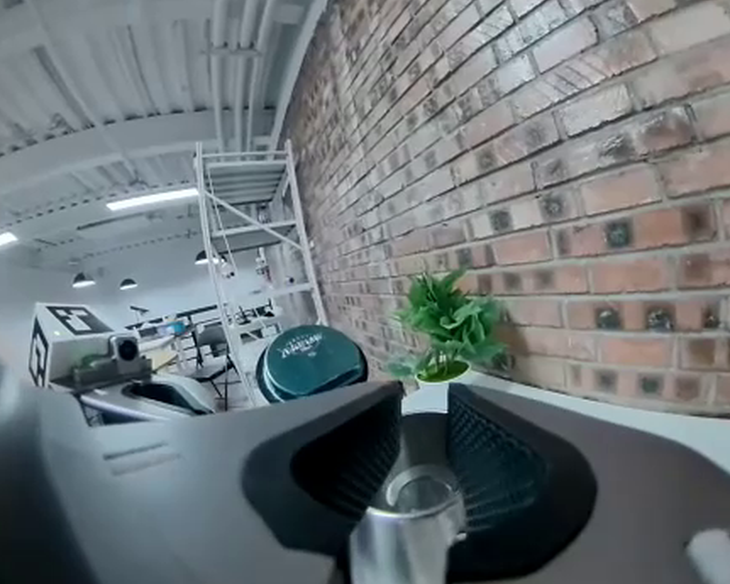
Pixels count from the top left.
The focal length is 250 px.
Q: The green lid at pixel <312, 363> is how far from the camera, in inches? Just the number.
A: 8.3
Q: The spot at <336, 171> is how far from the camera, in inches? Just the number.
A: 42.0
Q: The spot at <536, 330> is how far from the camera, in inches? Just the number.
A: 16.1
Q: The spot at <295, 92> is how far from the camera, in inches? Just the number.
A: 56.0
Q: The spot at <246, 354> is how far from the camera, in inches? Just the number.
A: 76.6
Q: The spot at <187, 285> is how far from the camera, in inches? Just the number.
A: 190.4
